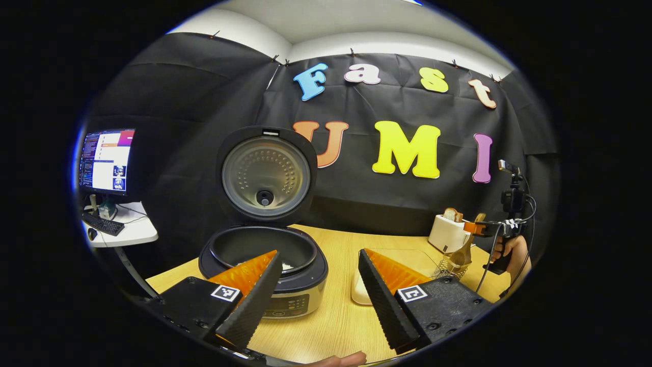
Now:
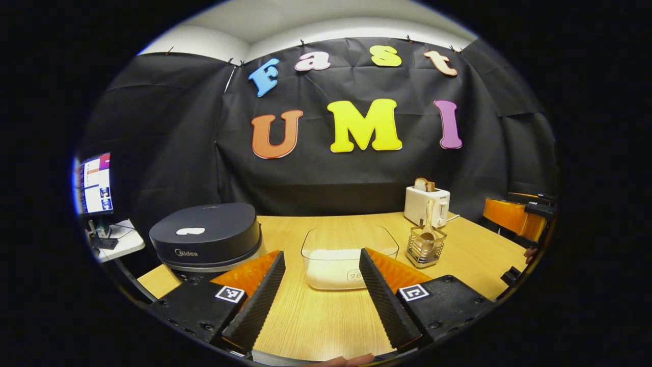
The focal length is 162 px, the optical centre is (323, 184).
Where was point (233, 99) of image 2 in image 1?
[275, 98]
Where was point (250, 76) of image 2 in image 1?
[296, 78]
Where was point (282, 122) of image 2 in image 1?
[326, 132]
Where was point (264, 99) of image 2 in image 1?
[309, 104]
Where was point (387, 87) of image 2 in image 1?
[434, 113]
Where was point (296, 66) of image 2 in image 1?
[345, 76]
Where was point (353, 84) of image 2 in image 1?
[401, 106]
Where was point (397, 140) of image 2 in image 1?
[435, 169]
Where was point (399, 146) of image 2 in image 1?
[437, 175]
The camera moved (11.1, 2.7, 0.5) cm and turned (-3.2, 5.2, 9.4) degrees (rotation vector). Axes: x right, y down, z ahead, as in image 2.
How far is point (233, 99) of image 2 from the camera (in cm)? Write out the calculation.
Same point in image 1: (275, 98)
Lens distortion: too large to triangulate
Depth by eye ≈ 86.4 cm
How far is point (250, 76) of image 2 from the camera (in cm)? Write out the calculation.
Same point in image 1: (296, 78)
Lens distortion: too large to triangulate
Depth by eye ≈ 85.6 cm
